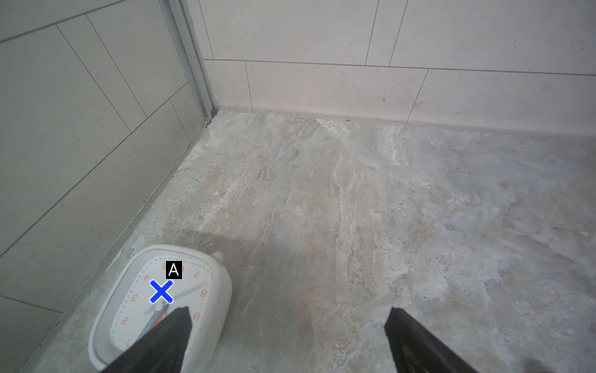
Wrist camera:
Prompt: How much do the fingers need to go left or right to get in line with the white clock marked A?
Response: 4 in to the left

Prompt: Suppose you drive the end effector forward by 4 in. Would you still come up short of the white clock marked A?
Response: Nope

